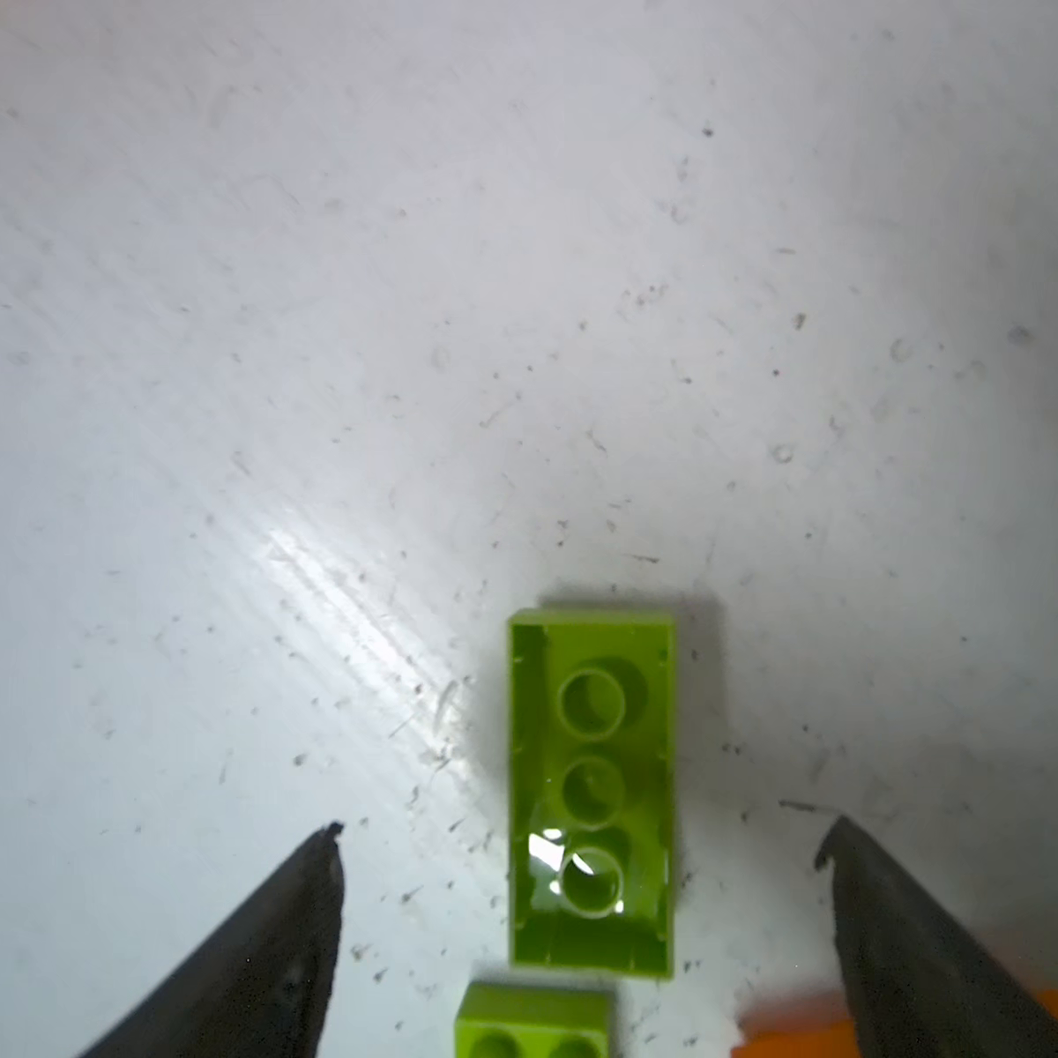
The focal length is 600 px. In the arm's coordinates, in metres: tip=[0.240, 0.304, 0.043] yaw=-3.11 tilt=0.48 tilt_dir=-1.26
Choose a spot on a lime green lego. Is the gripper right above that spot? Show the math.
Lime green lego: at (589, 659)
Where the gripper would land: (598, 797)
Offset right in the image ≈ -0.001 m
Offset up in the image ≈ 0.025 m
Image right, in the arm's axes = (cos(yaw), sin(yaw)) = (cos(-3.11), sin(-3.11)) = (-1.000, -0.032)
Image up, in the arm's axes = (-sin(yaw), cos(yaw)) = (0.032, -1.000)
Move = offset right * image right + offset up * image up = -0.001 * (-1.000, -0.032) + 0.025 * (0.032, -1.000) = (0.002, -0.025) m
Target = tip + move = (0.240, 0.304) + (0.002, -0.025) = (0.242, 0.279) m
Distance to move = sqrt(0.002^2 + (-0.025)^2) = 0.025 m
Lined up (within 0.02 m)? 0.025 >= 0.02, so no
